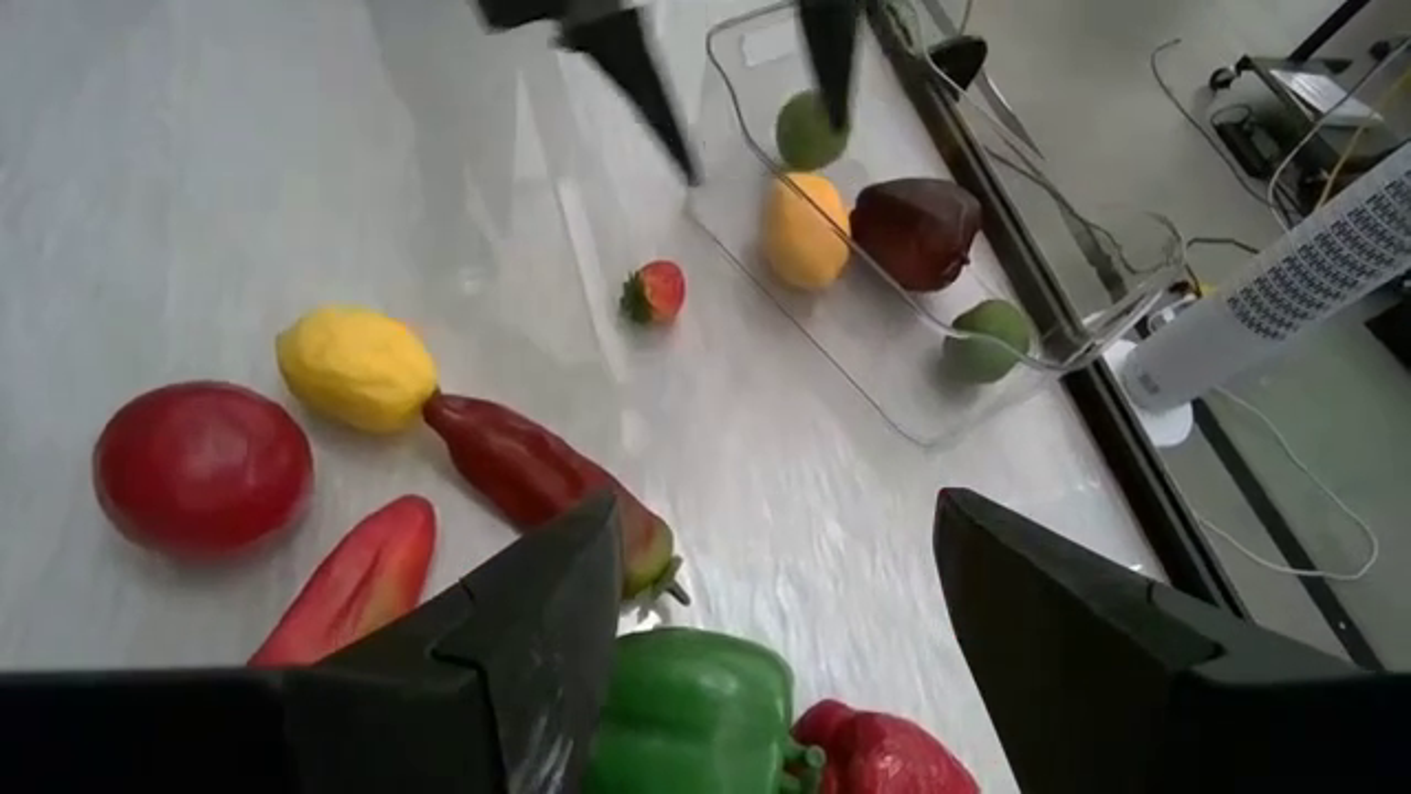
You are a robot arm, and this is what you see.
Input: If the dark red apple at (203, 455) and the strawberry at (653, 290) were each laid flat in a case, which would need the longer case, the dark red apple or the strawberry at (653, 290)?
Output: the dark red apple
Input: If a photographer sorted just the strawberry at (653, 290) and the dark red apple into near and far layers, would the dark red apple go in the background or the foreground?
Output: the foreground
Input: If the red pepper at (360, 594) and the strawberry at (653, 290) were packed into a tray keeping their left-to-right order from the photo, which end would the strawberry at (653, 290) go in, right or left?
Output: right
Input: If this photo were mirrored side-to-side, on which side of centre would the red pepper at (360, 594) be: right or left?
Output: right
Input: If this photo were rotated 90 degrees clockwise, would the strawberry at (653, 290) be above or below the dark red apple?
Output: below
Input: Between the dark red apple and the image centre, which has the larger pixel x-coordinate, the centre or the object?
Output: the centre
